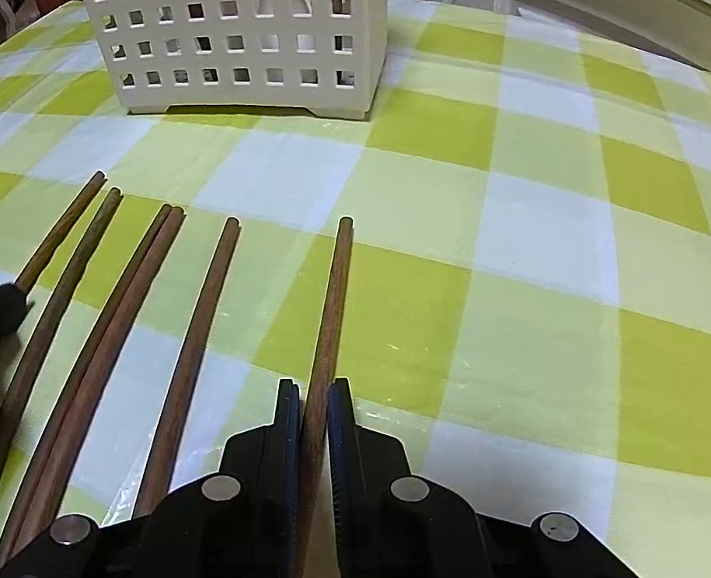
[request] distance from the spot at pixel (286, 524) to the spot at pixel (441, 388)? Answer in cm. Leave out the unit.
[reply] 7.6
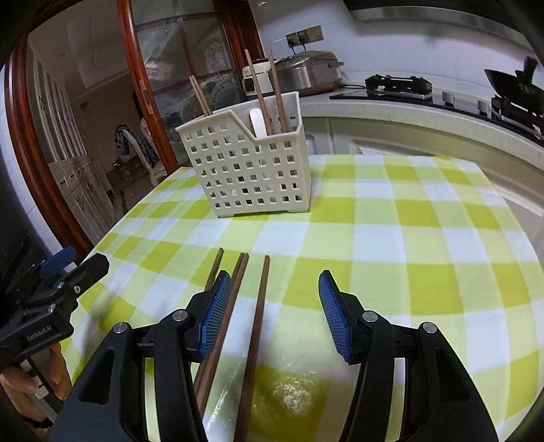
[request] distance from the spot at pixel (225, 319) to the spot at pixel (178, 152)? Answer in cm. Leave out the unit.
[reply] 120.3
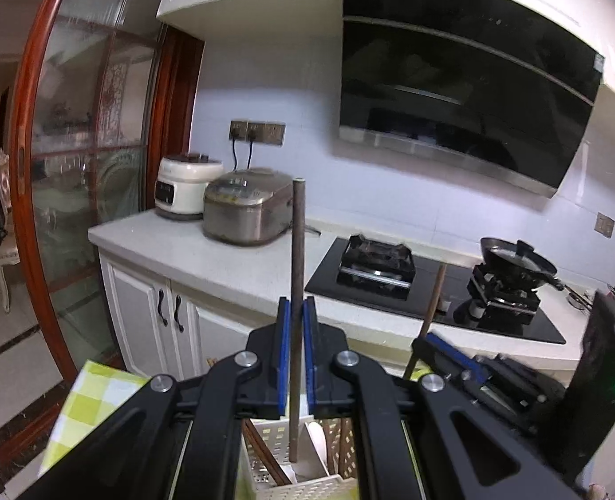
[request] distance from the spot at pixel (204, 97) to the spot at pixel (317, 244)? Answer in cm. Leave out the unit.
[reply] 88.1
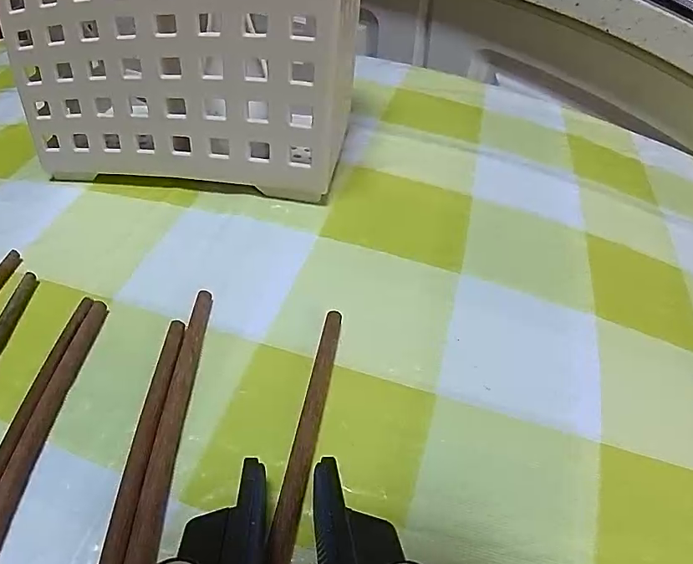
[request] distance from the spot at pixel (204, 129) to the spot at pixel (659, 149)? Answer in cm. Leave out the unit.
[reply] 31.8
